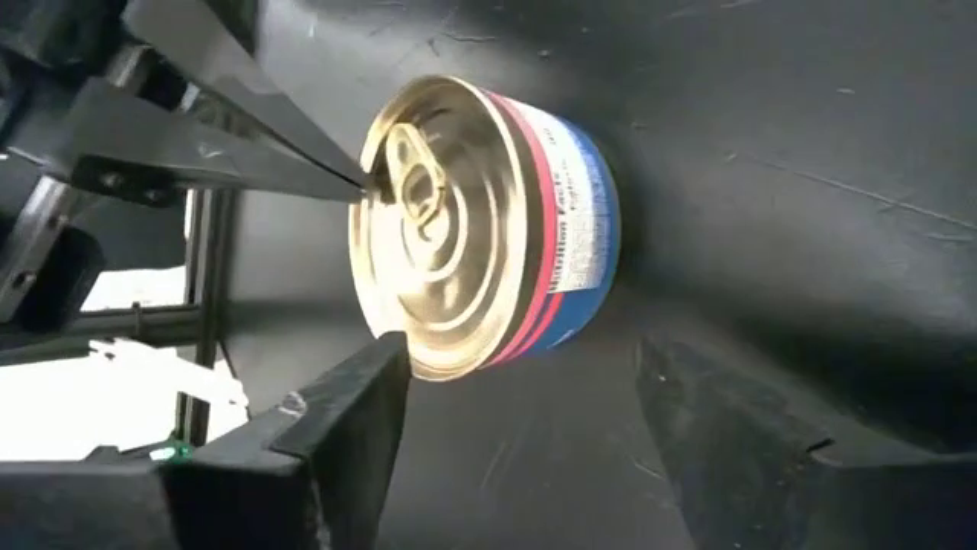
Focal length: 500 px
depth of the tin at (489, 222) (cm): 12.4
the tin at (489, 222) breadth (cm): 8.7
